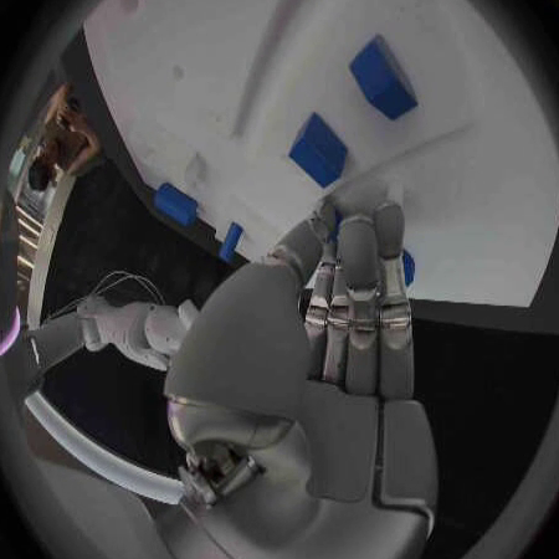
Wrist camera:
I want to know how far the spot at <288, 168> is from the spot at <272, 157>. Measure in millimetres.
=> 12 mm
Compare the spot at <288, 168> with the spot at <307, 172>: which one is closer to the camera?
=> the spot at <307, 172>
Next: the spot at <188, 118> or the spot at <393, 119>, which is closer to the camera?
=> the spot at <393, 119>
distance camera the spot at <272, 157>
Measure in millimetres.
=> 98 mm
